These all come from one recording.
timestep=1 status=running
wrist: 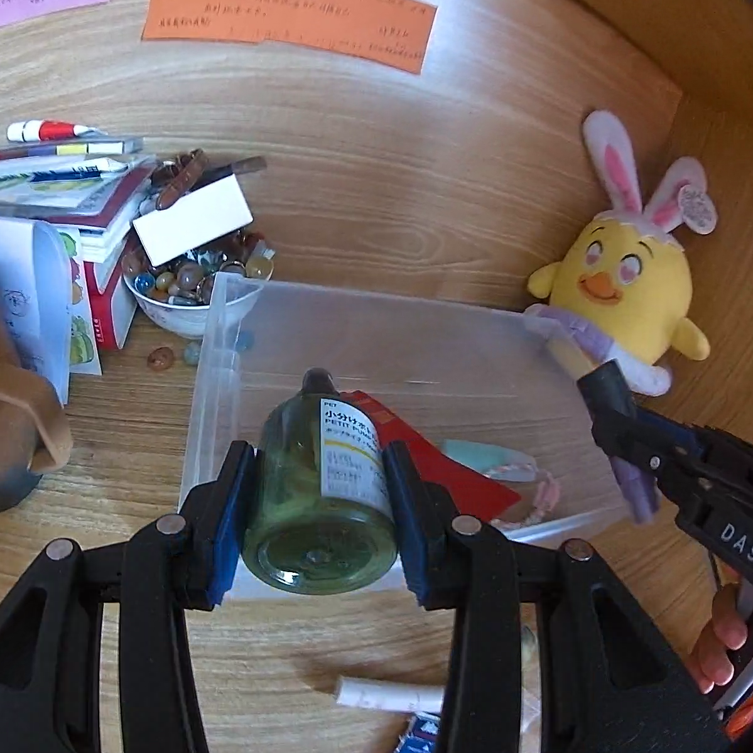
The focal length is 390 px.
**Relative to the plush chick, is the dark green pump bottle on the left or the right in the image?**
left

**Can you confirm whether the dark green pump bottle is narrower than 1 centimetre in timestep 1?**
no

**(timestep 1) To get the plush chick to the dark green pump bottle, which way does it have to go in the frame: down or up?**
down

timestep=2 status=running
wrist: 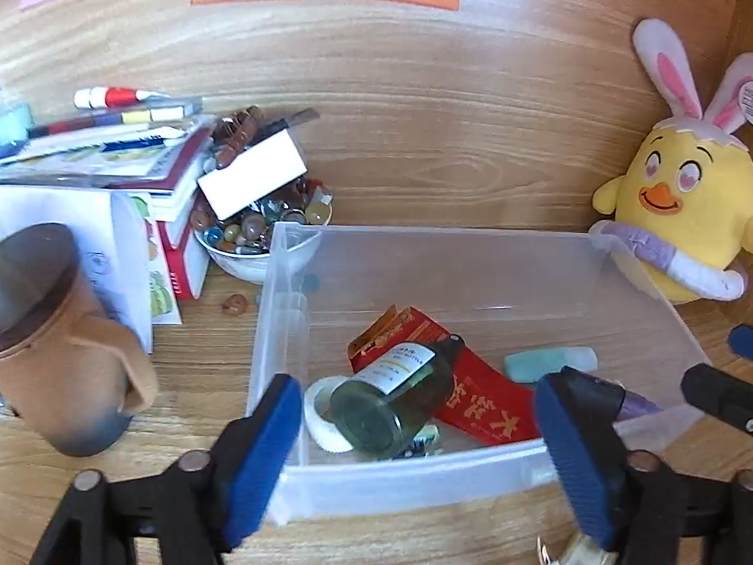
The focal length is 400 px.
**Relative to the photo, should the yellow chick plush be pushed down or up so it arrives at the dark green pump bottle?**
down

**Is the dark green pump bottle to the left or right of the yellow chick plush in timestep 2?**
left

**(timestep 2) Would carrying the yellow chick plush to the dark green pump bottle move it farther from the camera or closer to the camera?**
closer

